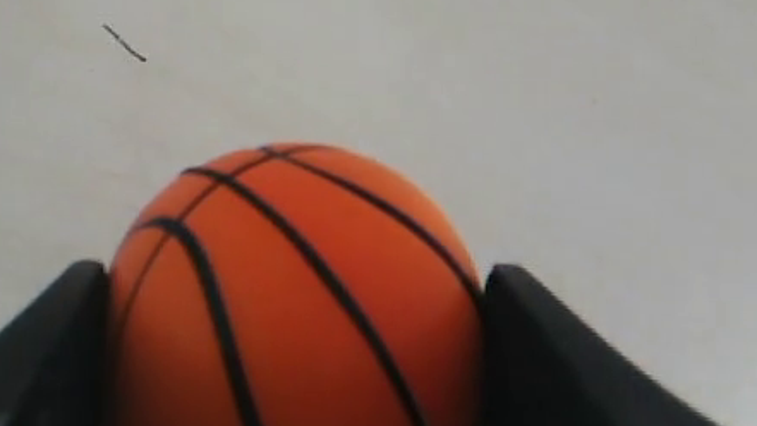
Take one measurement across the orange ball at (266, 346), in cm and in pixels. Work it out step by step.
Physical span ~ 4.6 cm
Endpoints: (110, 346), (481, 346)
Span in pixels = 481 - 110 = 371 px
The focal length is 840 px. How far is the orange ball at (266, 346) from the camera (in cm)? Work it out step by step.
Distance = focal length * physical span / span in pixels = 840 * 4.6 / 371 = 10.4 cm
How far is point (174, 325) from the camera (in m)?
0.10
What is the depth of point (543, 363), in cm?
9.4
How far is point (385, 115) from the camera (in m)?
0.39
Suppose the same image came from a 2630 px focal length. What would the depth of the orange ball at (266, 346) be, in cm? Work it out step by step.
Distance = focal length * physical span / span in pixels = 2630 * 4.6 / 371 = 32.6 cm
